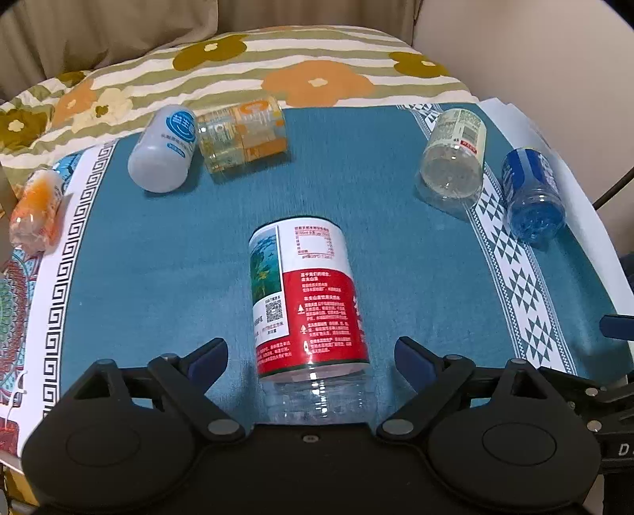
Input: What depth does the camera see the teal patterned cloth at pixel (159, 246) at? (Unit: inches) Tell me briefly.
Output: 9.3 in or so.
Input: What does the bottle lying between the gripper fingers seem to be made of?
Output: Clear plastic, with a printed label
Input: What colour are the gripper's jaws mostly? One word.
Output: Black
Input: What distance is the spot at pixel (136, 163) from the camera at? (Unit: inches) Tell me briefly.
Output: Maybe 8.6 in.
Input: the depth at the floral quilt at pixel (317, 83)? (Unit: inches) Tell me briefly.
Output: Somewhere near 26.1 in.
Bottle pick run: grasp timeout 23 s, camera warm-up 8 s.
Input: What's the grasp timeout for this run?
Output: 23 s
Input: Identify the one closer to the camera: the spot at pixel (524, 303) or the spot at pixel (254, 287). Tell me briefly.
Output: Going with the spot at pixel (254, 287).
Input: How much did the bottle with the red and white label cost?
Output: Can't tell the price from the photo.
